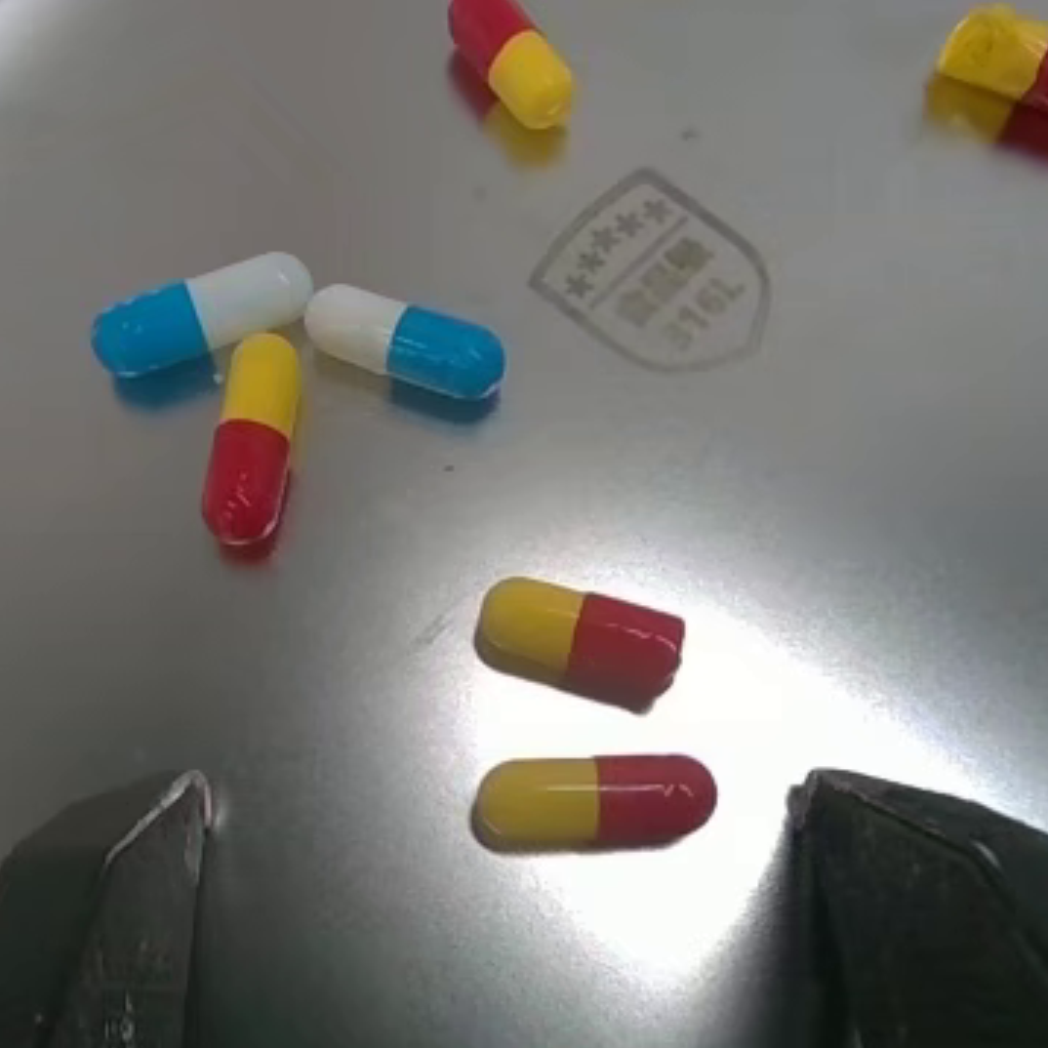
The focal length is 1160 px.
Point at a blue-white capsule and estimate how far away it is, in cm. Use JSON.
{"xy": [449, 355], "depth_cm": 11.4}
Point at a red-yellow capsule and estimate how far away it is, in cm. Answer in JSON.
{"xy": [540, 803], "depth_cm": 10.2}
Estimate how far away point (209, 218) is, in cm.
12.6
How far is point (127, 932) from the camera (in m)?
0.085
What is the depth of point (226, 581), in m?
0.114
